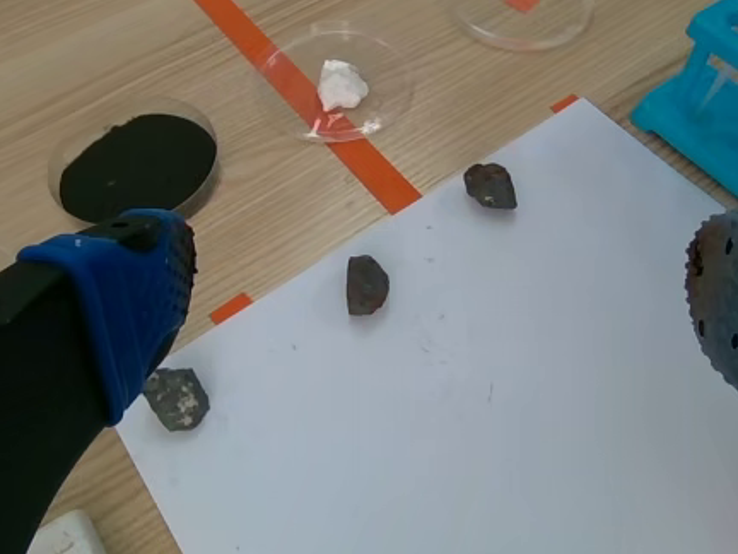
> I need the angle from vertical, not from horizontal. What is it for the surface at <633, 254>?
90°
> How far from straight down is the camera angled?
30°
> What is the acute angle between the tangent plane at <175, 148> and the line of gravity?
88°
